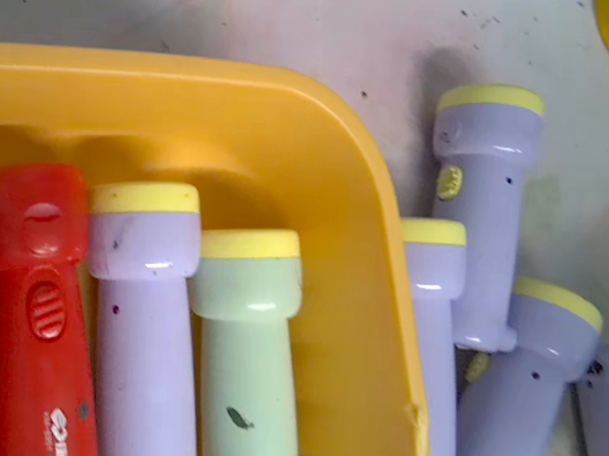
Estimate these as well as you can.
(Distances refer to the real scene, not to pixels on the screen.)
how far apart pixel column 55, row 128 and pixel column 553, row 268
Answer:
approx 316 millimeters
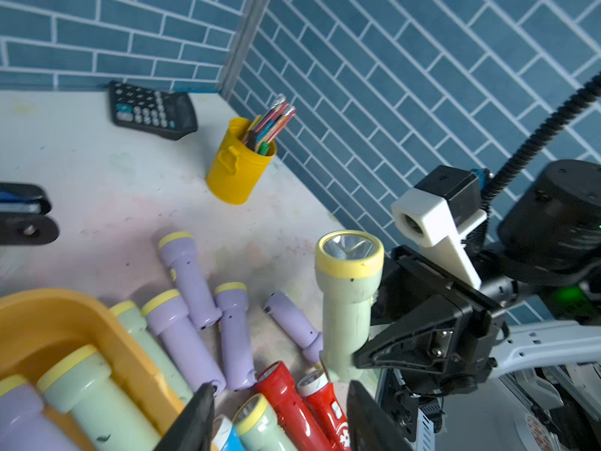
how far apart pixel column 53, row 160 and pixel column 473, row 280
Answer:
approx 502 millimeters
